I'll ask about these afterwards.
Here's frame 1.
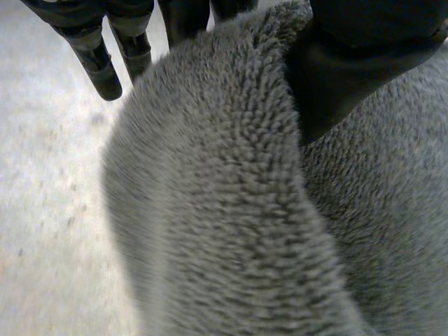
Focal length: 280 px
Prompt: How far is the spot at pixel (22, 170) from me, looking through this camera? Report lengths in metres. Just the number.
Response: 0.565

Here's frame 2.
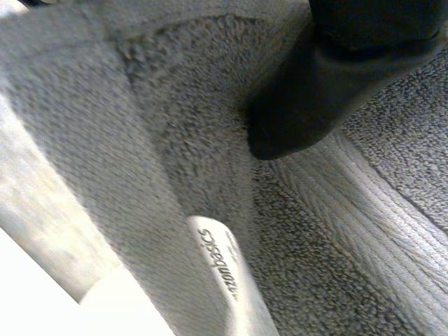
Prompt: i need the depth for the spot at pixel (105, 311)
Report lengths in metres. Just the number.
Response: 0.444

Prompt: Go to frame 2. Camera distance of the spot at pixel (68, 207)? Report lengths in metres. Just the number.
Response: 0.526

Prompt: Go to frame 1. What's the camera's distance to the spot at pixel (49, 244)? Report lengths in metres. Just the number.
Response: 0.530

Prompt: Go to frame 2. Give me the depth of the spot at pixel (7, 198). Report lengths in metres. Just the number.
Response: 0.494

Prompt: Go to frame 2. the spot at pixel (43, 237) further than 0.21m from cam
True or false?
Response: true

